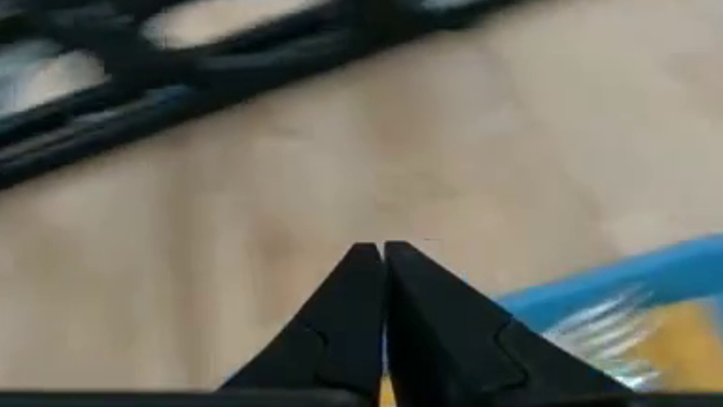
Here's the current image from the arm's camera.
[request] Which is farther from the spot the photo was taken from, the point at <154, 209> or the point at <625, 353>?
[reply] point at <154, 209>
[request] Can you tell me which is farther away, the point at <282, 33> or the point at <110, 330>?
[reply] point at <282, 33>
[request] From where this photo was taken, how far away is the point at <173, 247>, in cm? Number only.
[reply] 39.2
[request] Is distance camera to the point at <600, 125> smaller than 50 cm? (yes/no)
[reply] Yes
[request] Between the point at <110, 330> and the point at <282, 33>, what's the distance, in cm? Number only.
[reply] 24.9
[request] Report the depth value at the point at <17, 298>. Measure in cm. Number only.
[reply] 39.1
